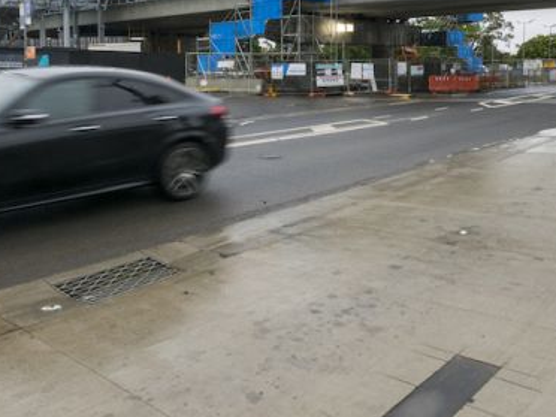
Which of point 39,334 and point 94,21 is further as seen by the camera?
point 94,21

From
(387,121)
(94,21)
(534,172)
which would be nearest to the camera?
(534,172)

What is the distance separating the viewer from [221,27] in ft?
115

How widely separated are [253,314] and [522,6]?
35.1m

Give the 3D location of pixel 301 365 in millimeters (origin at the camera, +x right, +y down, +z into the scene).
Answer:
(124, 792, 3471)

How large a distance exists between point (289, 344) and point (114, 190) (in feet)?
11.5

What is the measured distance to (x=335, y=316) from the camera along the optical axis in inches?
160

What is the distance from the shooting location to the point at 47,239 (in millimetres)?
5852

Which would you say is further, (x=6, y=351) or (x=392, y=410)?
(x=6, y=351)

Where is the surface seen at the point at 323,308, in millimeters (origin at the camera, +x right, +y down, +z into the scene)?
(295, 607, 4166)

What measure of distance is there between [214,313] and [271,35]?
30470mm

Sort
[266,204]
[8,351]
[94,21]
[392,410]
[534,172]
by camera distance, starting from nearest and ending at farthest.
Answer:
[392,410] → [8,351] → [266,204] → [534,172] → [94,21]

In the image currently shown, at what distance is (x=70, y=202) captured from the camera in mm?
7273

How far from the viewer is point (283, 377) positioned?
132 inches

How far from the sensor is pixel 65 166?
6.02 meters

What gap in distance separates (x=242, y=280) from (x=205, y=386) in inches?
57.8

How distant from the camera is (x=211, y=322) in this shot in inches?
158

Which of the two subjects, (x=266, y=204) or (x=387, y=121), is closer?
(x=266, y=204)

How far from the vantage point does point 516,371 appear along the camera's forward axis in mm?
3370

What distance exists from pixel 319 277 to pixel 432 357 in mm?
1340

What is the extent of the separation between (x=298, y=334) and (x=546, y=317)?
1549 millimetres

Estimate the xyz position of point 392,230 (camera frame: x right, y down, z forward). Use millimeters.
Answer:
(1061, 169, 5865)

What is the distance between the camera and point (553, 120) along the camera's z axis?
17482mm
